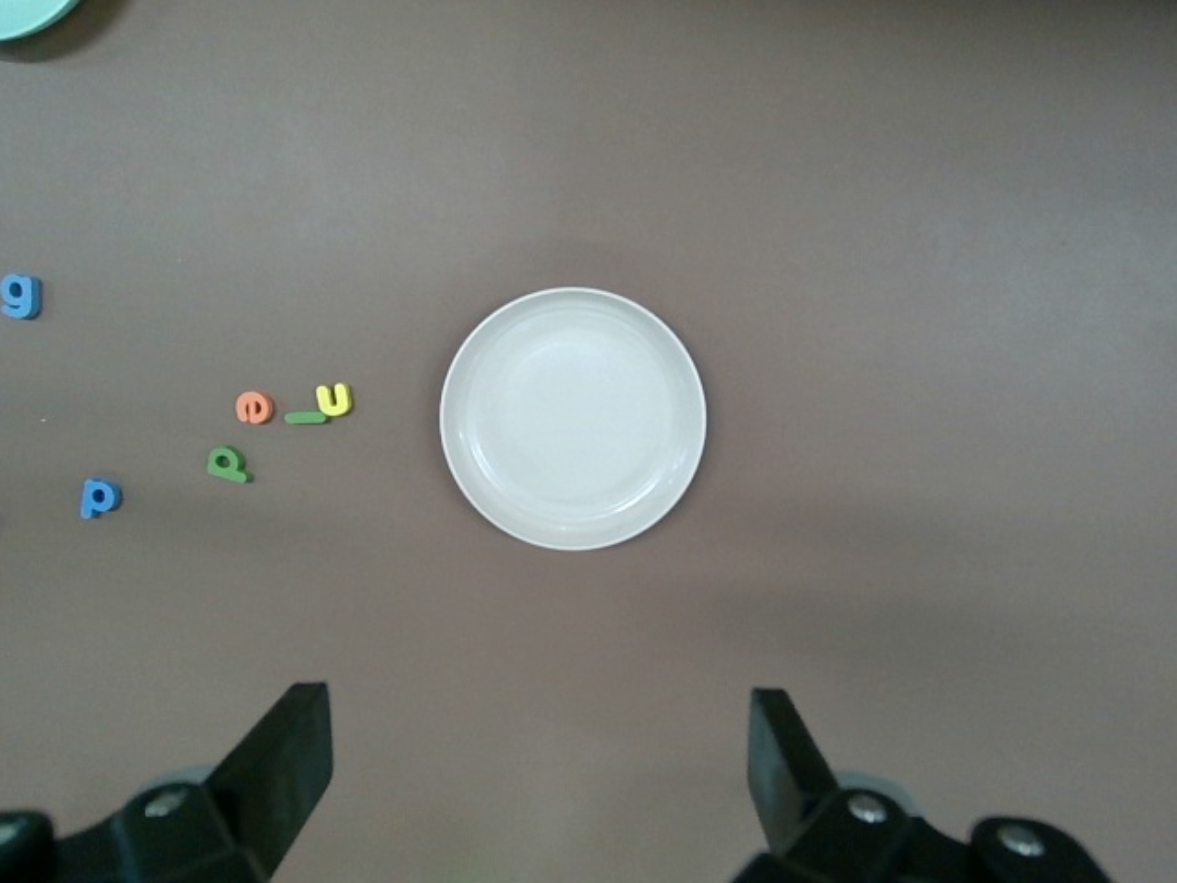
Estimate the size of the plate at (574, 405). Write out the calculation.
True size ~ 19.9 cm
Opposite edges: (440, 418), (705, 418)
Size in the image = 705 - 440 = 265 px
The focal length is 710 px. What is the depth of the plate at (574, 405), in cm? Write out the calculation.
Depth = focal length * true size / size in the image = 710 * 19.9 / 265 = 53.3 cm
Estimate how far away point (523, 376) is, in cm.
54.9
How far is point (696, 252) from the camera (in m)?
0.534
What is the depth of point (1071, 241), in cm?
52.7
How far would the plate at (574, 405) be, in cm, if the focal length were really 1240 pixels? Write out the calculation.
Depth = focal length * true size / size in the image = 1240 * 19.9 / 265 = 93.1 cm
